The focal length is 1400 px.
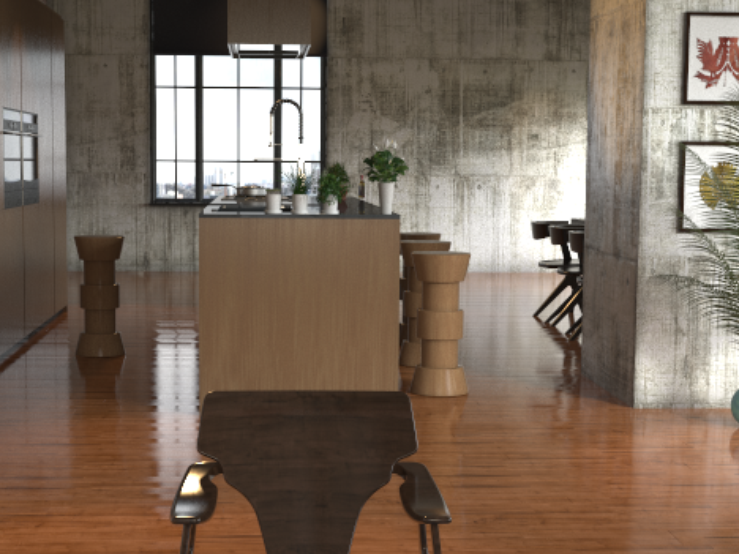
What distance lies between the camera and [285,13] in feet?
36.6

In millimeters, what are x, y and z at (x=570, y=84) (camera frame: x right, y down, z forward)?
(2879, -2755, 20172)

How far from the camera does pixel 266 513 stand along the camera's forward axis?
15.2 feet

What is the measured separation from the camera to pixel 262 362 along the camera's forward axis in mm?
8700

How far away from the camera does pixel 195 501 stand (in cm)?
431

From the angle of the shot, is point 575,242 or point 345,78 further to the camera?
point 345,78

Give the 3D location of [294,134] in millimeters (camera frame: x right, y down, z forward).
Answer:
(-1072, -2022, 19978)

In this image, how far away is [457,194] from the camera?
20.2 meters

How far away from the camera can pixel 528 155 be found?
20219mm

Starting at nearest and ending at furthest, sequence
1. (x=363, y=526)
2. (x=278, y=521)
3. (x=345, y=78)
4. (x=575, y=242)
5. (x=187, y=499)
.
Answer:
1. (x=187, y=499)
2. (x=278, y=521)
3. (x=363, y=526)
4. (x=575, y=242)
5. (x=345, y=78)

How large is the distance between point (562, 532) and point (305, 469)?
175 cm

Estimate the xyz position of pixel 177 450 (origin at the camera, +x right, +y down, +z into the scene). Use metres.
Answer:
(-1.05, 0.95, 7.64)

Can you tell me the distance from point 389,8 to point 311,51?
1.26 meters

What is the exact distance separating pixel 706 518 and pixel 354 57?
1433cm

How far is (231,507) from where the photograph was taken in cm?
640

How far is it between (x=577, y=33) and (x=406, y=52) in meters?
2.46

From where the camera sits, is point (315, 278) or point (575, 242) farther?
point (575, 242)

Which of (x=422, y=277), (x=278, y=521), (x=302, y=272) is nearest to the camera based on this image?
(x=278, y=521)

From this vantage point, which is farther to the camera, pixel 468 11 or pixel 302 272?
pixel 468 11

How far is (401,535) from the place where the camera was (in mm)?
5952

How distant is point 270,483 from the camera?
15.4 feet

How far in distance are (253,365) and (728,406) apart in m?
3.13

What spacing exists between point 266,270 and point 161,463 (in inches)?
68.6
